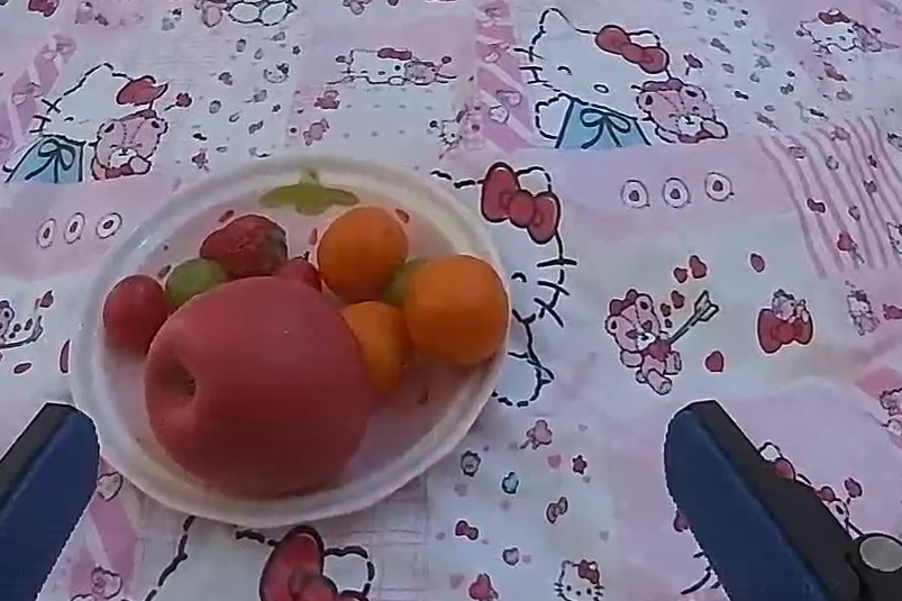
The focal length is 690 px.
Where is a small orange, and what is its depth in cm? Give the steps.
Pixel: (454, 304)
Edges: (447, 362), (465, 255)
Apparent span = √((465 - 447)² + (362 - 255)²) = 109 px
Real span ≈ 4.3 cm
Depth = focal length · real span / apparent span = 690 · 4.3 / 109 = 27.2 cm
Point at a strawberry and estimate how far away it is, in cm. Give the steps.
Pixel: (248, 248)
Edges: (224, 270), (273, 221)
Apparent span = √((273 - 224)² + (270 - 221)²) = 69 px
Real span ≈ 3.3 cm
Depth = focal length · real span / apparent span = 690 · 3.3 / 69 = 33.0 cm
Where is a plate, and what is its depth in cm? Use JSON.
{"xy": [422, 420], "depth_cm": 26.3}
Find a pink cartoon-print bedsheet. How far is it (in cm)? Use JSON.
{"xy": [791, 147], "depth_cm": 32.6}
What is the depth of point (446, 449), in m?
0.245
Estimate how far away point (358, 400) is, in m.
0.241
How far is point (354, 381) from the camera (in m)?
0.241
